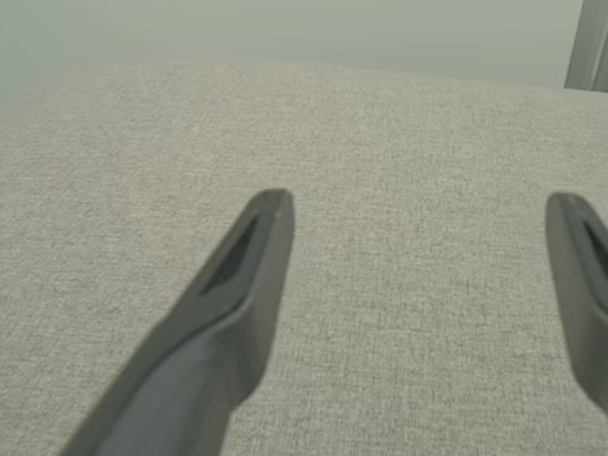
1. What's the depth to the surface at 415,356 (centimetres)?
24.6 centimetres.
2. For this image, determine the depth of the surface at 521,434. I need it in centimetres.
21.9 centimetres.
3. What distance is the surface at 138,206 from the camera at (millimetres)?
332 millimetres.
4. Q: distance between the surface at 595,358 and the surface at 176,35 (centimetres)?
80.7 centimetres.
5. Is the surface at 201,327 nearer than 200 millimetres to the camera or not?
Yes.
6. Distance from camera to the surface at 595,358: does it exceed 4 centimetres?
Yes.
